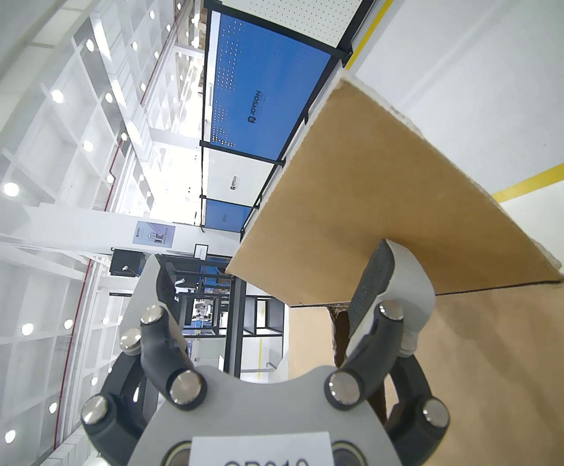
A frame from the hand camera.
### Does the camera see the point at (236, 34) at a greater distance than the point at (258, 170)?
nope

### How much extra distance from the camera does the point at (272, 172) have compared with the point at (282, 83)? Roughly is fine.
1.3 m

### distance camera the point at (313, 54)
Roughly is fine.
1.7 m

### What's the depth of the point at (292, 84) in this frame? Roughly is fine.
2.0 m

### Is the camera more than 3 m away from the point at (235, 67)?
nope

### Taking depth into account, what's the distance between the point at (282, 83) and the point at (258, 170)? Roughly is fine.
1.4 m

### Estimate the real-world distance between the point at (235, 67) and the point at (236, 34). Roughly is fine.
0.3 m

